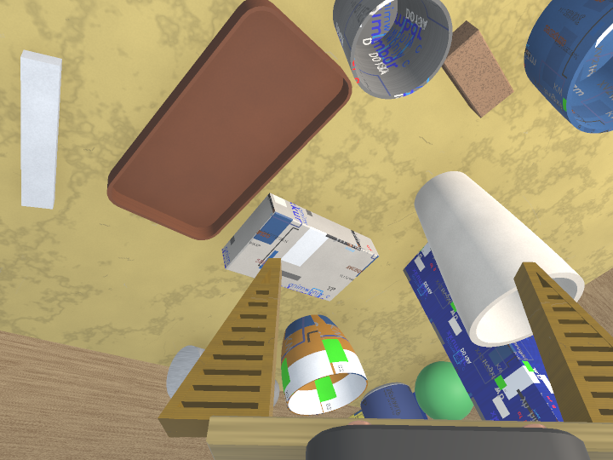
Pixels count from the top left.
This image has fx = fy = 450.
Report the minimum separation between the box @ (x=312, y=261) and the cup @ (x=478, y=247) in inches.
1.5
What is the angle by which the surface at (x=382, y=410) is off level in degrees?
90
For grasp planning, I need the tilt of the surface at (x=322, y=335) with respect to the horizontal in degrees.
78
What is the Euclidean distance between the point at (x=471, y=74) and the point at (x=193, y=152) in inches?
6.3
